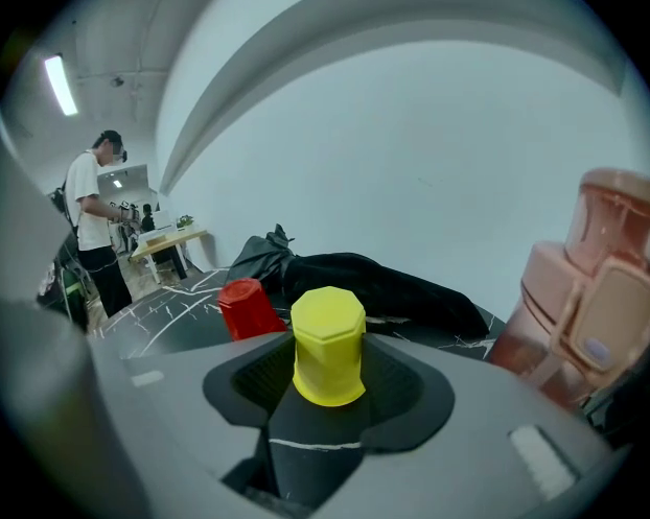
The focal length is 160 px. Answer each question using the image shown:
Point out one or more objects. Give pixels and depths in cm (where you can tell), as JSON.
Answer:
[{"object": "pink bottle", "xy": [587, 296]}, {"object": "upside-down red cup", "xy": [242, 306], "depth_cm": 14.2}, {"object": "upside-down yellow cup", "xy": [329, 345], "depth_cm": 9.5}]

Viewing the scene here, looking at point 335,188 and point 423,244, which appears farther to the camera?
point 335,188

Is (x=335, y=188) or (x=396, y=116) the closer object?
(x=396, y=116)

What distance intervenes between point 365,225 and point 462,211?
25.8 cm

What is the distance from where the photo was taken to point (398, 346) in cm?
8.0

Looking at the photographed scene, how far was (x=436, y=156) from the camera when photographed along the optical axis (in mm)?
277

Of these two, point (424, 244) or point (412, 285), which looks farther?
point (424, 244)

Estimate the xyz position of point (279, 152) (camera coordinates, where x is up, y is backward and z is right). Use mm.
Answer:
(397, -508, -171)

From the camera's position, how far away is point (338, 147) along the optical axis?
1.293 feet

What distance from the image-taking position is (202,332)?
18.9 cm

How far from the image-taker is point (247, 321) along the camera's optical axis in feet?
0.48

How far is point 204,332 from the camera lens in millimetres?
190

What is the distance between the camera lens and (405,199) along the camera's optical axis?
1.174 feet

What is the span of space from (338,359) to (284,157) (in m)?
0.62

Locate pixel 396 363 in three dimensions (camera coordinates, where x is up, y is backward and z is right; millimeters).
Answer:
(-54, -68, 36)

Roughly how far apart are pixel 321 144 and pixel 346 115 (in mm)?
114

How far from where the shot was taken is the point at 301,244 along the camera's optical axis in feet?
2.03

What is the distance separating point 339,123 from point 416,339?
529 mm
